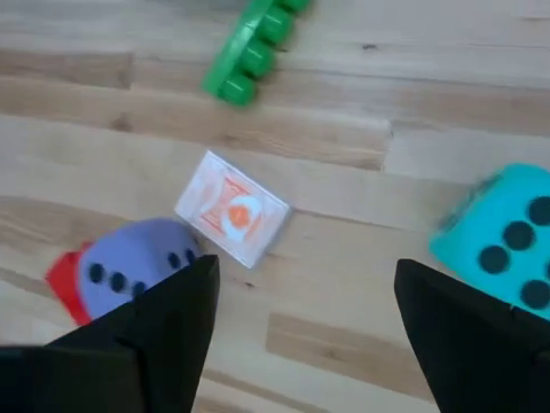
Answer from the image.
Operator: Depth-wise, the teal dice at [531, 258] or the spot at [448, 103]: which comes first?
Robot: teal dice at [531, 258]
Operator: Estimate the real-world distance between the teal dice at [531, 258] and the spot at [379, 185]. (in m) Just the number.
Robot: 0.124
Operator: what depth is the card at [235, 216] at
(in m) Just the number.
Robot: 0.326
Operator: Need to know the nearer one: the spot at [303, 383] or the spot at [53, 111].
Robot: spot at [303, 383]
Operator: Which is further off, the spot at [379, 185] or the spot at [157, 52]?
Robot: spot at [157, 52]
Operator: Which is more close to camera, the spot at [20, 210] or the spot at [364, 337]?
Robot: spot at [364, 337]
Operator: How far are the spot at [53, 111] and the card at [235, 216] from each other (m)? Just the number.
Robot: 0.252
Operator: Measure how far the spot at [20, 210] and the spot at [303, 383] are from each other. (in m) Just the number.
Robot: 0.363
